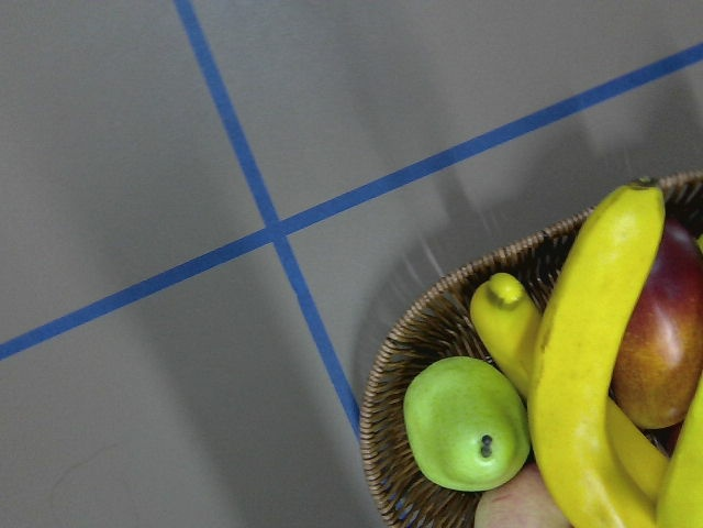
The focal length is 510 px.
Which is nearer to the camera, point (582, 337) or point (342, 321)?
point (582, 337)

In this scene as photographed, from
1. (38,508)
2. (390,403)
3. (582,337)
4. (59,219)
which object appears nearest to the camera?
(582,337)

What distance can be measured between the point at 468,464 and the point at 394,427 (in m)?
0.06

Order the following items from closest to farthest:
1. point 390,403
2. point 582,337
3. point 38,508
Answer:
1. point 582,337
2. point 390,403
3. point 38,508

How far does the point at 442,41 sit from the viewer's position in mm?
305

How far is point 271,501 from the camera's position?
1.151ft

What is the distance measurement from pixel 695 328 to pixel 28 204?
1.285ft

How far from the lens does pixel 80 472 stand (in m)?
0.35

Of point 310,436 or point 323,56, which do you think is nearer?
point 323,56

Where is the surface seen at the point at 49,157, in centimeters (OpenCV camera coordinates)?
(-19.3, -6.7, 32.3)

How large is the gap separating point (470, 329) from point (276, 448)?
15.6cm

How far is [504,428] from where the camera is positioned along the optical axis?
25.4 centimetres

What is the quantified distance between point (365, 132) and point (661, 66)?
181 mm

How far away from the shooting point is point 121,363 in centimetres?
34.1

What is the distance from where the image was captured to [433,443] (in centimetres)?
26.0

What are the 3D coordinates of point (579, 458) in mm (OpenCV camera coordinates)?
(107, 92, 237)

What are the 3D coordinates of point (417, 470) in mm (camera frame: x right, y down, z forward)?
(40, 126, 307)

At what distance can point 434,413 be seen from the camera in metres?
0.26

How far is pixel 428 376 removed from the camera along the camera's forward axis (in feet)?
0.93

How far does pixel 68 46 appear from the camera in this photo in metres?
0.31

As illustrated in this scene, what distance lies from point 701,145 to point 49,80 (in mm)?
405

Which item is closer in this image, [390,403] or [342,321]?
[390,403]

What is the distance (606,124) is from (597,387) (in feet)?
0.54
